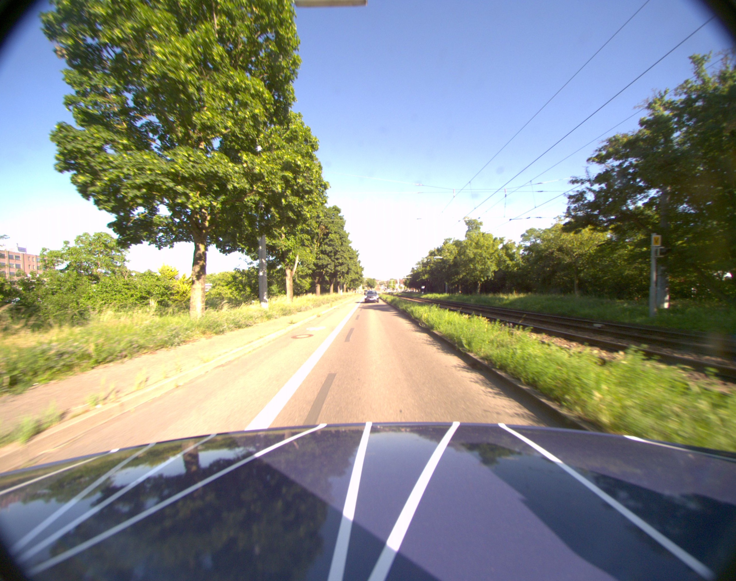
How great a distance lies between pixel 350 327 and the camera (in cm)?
1178

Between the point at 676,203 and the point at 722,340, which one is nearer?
the point at 722,340

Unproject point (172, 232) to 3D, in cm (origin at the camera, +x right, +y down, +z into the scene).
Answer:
(-847, -260, 1110)

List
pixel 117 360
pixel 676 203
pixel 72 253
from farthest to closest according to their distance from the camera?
pixel 72 253 > pixel 676 203 > pixel 117 360

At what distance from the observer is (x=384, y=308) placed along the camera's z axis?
76.0 feet

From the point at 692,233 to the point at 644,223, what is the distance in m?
4.81

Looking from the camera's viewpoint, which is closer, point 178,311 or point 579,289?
point 178,311

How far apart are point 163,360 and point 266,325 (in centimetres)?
615

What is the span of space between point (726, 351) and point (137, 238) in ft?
58.7

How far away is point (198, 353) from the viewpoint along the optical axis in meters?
6.85

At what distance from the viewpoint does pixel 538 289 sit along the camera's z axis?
38953mm

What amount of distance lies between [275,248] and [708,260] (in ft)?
84.6

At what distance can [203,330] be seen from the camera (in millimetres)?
8440

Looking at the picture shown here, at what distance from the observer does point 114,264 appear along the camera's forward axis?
118 ft

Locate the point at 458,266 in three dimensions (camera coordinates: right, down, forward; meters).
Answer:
(17.77, -5.27, 51.42)

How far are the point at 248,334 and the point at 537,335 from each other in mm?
10485

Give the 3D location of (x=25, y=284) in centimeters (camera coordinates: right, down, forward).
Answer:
(-3657, -92, 2747)

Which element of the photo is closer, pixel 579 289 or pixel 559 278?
pixel 579 289

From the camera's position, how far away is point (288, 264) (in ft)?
67.5

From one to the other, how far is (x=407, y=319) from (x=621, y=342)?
845 cm

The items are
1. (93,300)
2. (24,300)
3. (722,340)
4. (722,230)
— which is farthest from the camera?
(93,300)

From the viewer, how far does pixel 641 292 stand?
85.7ft

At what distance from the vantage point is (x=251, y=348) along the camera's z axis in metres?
7.67
